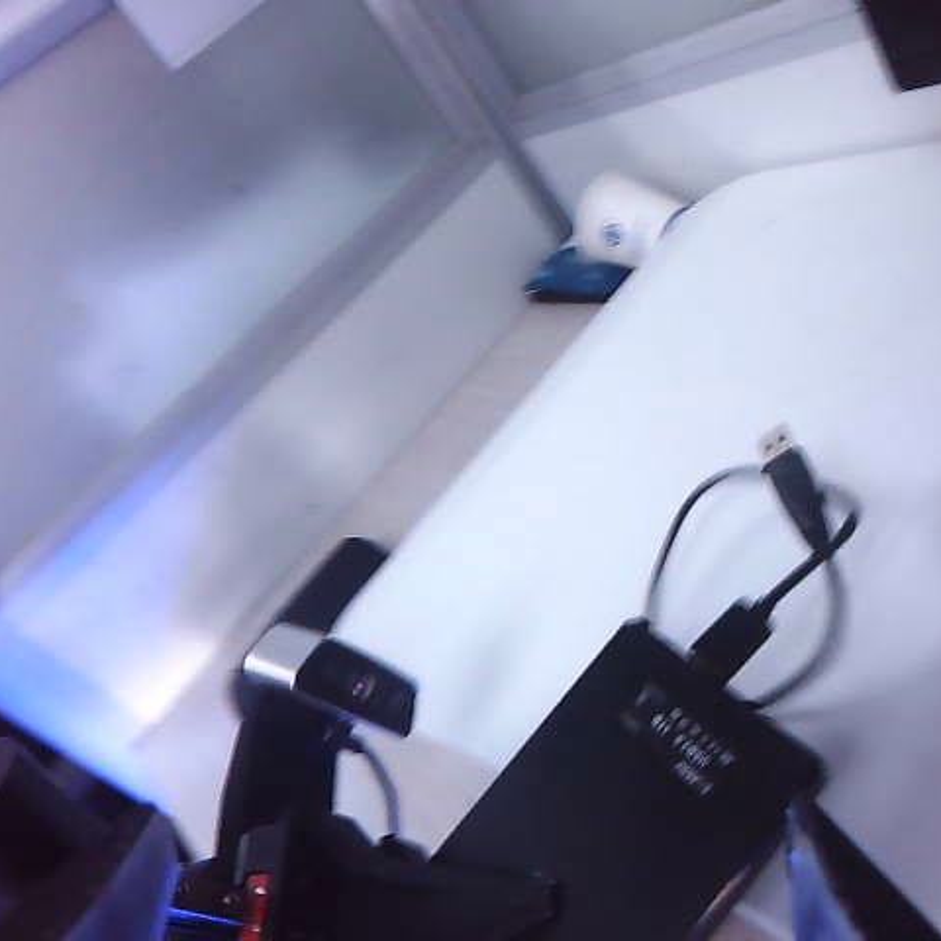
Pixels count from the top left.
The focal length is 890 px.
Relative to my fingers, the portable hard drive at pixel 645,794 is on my right.
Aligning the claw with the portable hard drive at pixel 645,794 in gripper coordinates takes 3.0 centimetres right and 14.2 centimetres down.
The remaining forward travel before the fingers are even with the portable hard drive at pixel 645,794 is 11.6 centimetres.
